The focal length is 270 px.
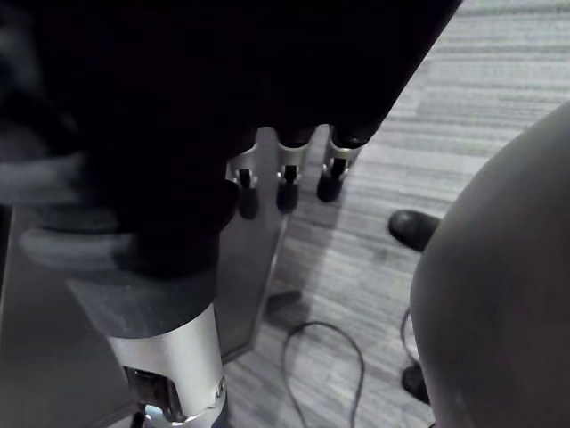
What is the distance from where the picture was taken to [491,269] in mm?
111

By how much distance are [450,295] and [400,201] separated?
18.27 inches

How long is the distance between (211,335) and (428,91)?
61.9cm

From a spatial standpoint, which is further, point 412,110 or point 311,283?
point 311,283

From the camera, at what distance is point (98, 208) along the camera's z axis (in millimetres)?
48

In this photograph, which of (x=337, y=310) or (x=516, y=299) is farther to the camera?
(x=337, y=310)

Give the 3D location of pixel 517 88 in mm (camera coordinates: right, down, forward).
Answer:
(423, -234, 462)

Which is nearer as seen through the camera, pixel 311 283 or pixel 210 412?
pixel 210 412

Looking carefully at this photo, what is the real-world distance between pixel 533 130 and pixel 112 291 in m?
0.185

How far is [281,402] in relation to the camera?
67.6cm

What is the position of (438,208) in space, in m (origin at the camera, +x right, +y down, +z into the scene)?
(0.316, -0.027, 0.523)

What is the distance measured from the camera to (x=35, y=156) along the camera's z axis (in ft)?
0.128

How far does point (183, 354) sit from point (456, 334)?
4.59 inches

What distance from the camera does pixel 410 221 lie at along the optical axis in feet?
1.731

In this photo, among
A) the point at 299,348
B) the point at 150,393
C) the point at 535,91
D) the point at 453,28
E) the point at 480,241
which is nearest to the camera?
the point at 150,393

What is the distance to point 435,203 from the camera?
1.721 ft

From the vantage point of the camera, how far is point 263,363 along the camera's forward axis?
2.307 ft

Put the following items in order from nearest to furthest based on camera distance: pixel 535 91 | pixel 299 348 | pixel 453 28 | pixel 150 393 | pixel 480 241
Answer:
pixel 150 393, pixel 480 241, pixel 535 91, pixel 453 28, pixel 299 348

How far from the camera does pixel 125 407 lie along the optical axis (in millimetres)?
270

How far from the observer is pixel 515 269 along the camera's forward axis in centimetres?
10.3

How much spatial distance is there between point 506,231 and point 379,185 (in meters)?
0.484

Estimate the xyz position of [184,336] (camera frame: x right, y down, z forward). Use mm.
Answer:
(-27, 34, 78)

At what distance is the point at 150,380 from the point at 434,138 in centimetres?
60.2
